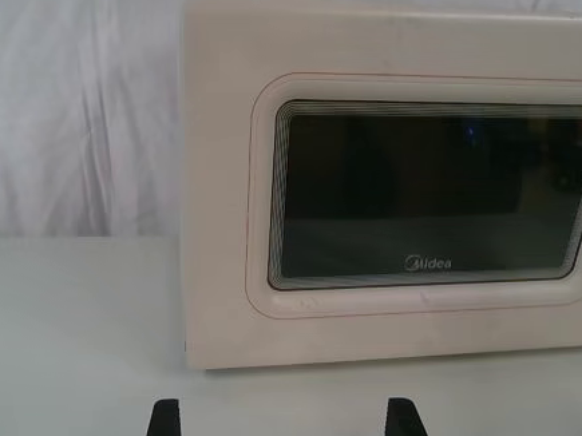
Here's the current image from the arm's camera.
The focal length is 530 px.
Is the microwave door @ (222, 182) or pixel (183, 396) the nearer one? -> The microwave door @ (222, 182)
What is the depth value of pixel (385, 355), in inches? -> Around 15.5 in
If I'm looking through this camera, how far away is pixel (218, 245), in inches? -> Around 13.0 in
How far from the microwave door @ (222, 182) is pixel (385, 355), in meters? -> Around 0.183 m
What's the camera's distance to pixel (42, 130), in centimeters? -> Around 63.4 cm
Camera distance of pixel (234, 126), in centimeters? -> Around 30.2 cm
